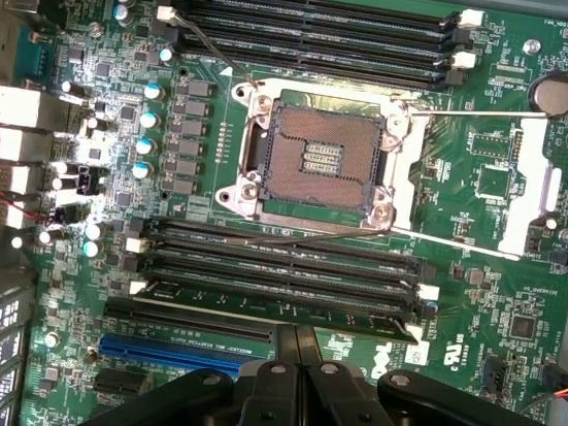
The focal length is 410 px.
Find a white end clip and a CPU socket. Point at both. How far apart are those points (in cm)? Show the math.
White end clip: pixel (429, 292), depth ≈ 20.0 cm
CPU socket: pixel (322, 158), depth ≈ 21.6 cm
Difference in the image plane ≈ 8.4 cm
Depth difference = 21.6 − 20.0 = 1.6 cm
Straight-line distance = √(difference in the image plane² + depth difference²) = √(8.4² + 1.6²) = 8.6 cm
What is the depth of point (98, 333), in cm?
22.4
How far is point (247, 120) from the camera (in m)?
0.21
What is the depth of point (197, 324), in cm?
21.5
